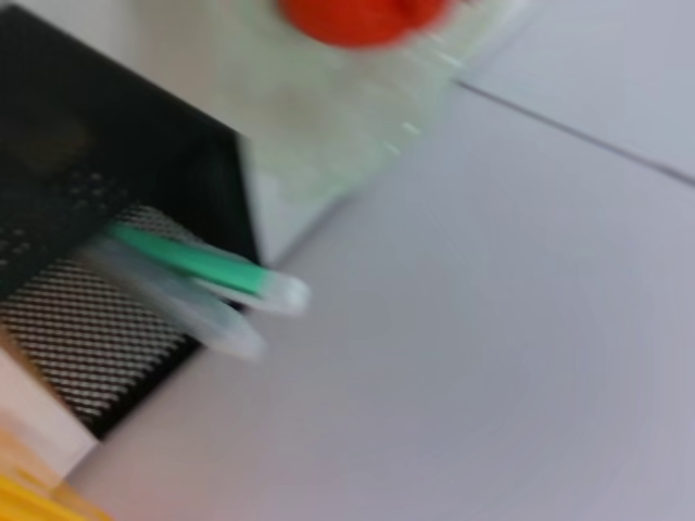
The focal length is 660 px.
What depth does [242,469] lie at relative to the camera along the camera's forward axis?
36.9 cm

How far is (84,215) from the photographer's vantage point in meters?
0.151

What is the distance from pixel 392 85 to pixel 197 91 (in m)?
0.132

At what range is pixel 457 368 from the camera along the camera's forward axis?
382 mm

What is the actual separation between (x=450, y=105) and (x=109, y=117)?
36.7 centimetres

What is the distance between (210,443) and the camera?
1.246 ft

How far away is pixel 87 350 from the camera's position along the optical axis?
0.678ft

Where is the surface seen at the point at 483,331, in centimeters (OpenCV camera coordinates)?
(7.7, 4.1, 39.3)

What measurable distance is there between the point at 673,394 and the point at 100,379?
0.969 ft

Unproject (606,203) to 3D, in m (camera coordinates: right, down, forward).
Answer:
(0.165, -0.039, 0.434)

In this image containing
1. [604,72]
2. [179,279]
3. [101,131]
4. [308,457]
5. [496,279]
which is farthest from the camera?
[604,72]

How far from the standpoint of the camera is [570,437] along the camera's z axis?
35.1 centimetres

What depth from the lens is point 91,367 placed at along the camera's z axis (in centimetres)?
20.3

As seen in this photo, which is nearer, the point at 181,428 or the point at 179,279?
the point at 179,279

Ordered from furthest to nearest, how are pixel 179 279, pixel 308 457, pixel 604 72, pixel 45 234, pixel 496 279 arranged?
pixel 604 72
pixel 496 279
pixel 308 457
pixel 179 279
pixel 45 234

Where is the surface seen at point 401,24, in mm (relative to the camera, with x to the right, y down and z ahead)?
(20, -104, 288)

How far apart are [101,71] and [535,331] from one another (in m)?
0.285

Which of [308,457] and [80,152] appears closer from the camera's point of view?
[80,152]

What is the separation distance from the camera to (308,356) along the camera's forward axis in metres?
0.400

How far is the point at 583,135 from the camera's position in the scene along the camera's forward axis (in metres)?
0.470

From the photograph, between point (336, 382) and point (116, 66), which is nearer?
point (116, 66)

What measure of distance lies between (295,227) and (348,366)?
93mm

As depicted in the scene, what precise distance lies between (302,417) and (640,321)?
20.3cm
